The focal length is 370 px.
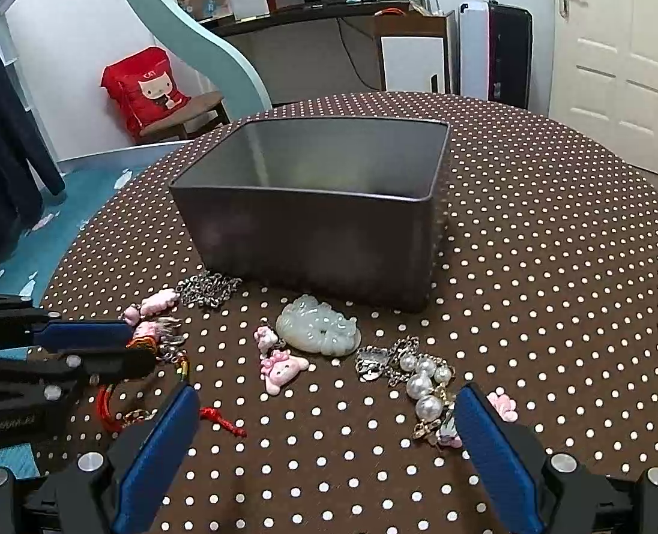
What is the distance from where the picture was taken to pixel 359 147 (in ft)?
0.782

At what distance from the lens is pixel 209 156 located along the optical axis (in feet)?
0.728

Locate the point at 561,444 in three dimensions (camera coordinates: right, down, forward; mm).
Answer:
(100, 75, 123)

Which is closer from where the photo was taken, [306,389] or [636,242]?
[306,389]

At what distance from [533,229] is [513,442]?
0.190m

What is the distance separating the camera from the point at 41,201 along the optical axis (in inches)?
42.87

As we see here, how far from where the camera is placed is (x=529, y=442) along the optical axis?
0.075 metres

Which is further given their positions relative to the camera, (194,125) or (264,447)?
(194,125)

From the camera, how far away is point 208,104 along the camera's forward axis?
167.1 centimetres

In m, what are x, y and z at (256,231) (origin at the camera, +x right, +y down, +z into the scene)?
(-0.038, -0.019, 0.191)

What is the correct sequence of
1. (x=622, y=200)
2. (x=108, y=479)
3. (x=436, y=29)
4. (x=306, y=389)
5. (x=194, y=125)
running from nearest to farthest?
1. (x=108, y=479)
2. (x=306, y=389)
3. (x=622, y=200)
4. (x=436, y=29)
5. (x=194, y=125)

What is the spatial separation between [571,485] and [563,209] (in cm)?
23.8

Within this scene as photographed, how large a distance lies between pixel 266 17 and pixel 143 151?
1.072 metres

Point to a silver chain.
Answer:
(209, 288)

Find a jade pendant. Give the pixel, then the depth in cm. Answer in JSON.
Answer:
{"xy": [320, 327], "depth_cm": 18.2}

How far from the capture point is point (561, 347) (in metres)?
0.158

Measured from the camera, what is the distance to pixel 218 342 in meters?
0.194

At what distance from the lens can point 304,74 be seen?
7.255 ft

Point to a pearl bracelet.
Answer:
[422,378]

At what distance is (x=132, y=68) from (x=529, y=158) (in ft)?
6.353
